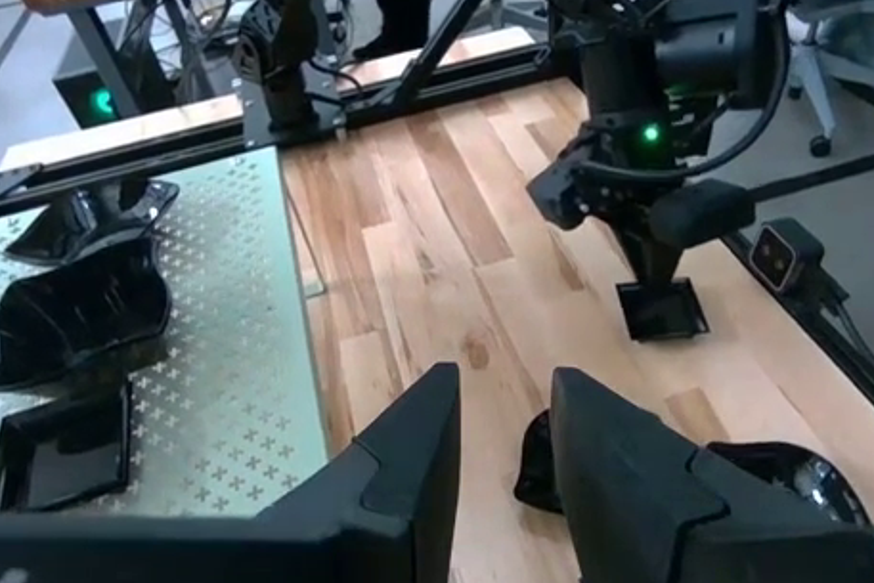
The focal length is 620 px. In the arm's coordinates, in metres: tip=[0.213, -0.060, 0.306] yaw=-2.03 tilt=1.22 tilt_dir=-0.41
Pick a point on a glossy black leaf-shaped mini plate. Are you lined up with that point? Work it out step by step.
Glossy black leaf-shaped mini plate: at (83, 314)
Spot straight below the gripper: below the image
Offset right in the image ≈ -0.251 m
Offset up in the image ≈ 0.196 m
Image right, in the arm's axes = (cos(yaw), sin(yaw)) = (cos(-2.03), sin(-2.03)) = (-0.443, -0.896)
Image up, in the arm's axes = (-sin(yaw), cos(yaw)) = (0.896, -0.443)
Move = offset right · image right + offset up · image up = -0.251 · (-0.443, -0.896) + 0.196 · (0.896, -0.443) = (0.287, 0.138) m
Goal = tip + move = (0.213, -0.060) + (0.287, 0.138) = (0.500, 0.078) m
Length of the move = √(0.287² + 0.138²) = 0.318 m
Lined up (within 0.02 m)? 0.318 ≥ 0.02, so no
